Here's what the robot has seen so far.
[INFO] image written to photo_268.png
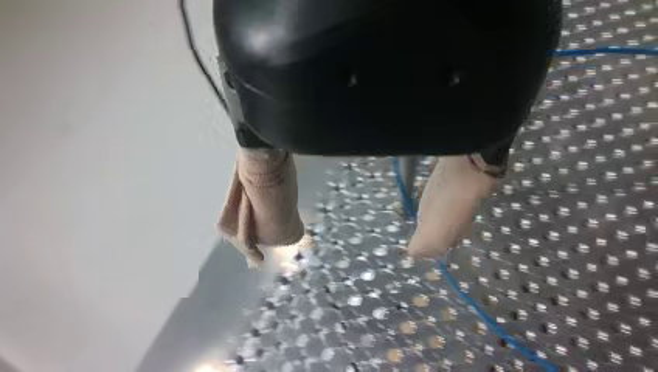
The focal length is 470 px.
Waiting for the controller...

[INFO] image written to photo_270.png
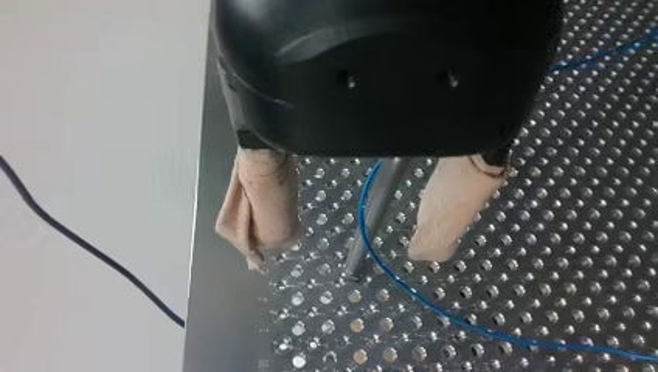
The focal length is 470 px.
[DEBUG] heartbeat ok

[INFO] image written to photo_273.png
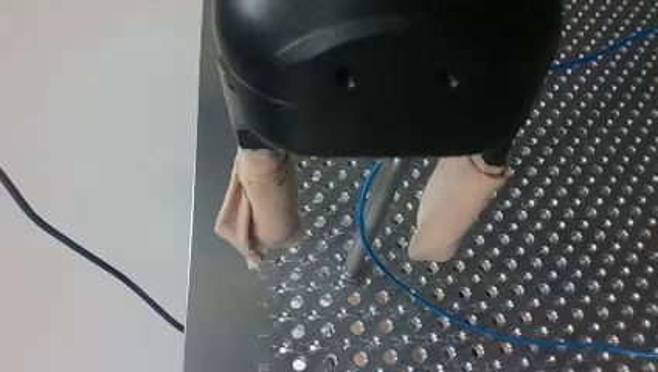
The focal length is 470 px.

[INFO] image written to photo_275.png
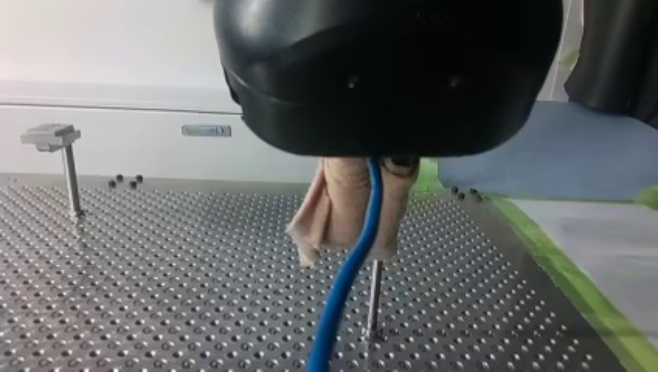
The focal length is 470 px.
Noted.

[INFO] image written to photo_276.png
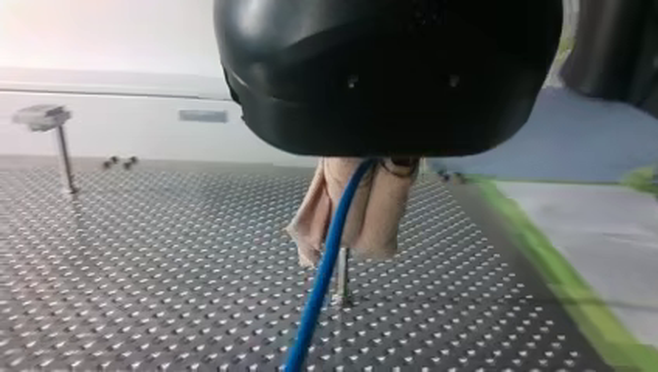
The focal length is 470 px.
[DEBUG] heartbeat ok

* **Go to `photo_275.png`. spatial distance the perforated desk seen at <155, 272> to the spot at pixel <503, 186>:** 606 mm.
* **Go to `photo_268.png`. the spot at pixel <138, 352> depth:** 329 mm.
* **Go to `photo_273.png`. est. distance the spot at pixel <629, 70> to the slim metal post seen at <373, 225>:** 369 mm.
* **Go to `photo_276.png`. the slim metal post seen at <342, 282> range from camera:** 405 mm.
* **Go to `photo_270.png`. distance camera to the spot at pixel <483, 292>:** 340 mm.
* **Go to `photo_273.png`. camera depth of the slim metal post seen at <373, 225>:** 253 mm.
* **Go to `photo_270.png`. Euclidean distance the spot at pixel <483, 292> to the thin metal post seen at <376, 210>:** 146 mm.
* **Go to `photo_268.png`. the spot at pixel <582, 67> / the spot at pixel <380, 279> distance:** 234 mm.
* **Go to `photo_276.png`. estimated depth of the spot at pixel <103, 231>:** 513 mm.
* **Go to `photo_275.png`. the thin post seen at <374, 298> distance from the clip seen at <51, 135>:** 390 mm.
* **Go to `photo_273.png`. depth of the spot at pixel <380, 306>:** 328 mm.
